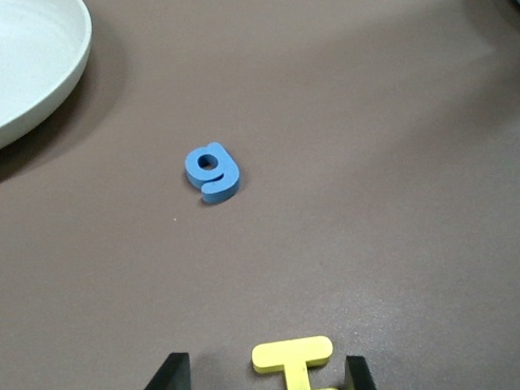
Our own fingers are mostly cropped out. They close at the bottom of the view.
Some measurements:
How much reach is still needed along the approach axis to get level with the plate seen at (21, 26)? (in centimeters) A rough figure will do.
13

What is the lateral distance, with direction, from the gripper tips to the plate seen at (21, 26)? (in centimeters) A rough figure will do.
left by 18

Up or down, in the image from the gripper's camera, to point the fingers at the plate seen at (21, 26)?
up

